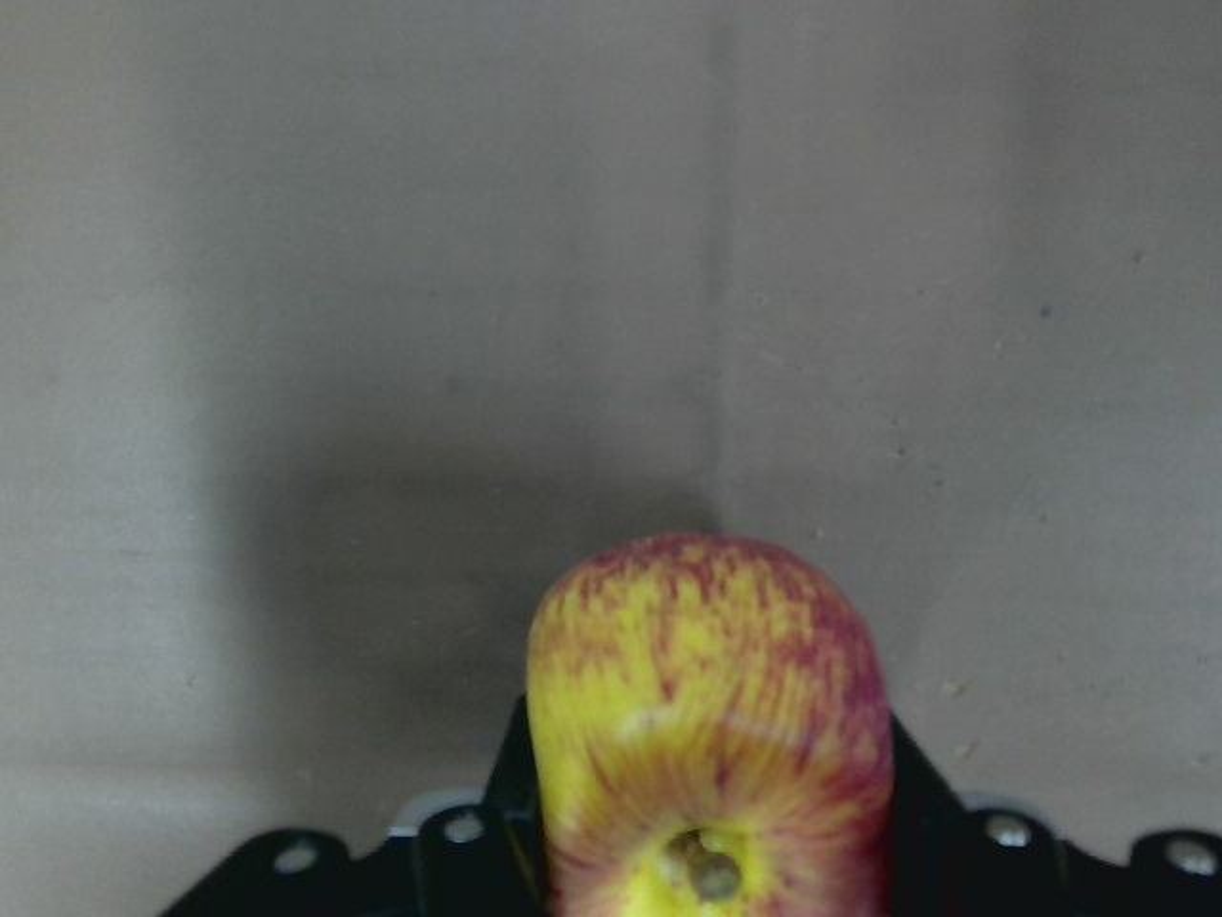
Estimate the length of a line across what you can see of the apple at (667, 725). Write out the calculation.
Actual size ≈ 5.0 cm
Edge pixels: (531, 725), (888, 725)
Size in pixels = 888 - 531 = 357 px
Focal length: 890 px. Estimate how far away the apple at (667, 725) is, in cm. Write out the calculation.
Distance from the camera = focal length * actual size / size in pixels = 890 * 5.0 / 357 = 12.5 cm
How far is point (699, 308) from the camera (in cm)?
17.0
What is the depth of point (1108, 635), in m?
0.183
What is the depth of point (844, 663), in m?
0.125
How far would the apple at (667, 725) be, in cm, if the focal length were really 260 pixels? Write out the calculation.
Distance from the camera = focal length * actual size / size in pixels = 260 * 5.0 / 357 = 3.6 cm
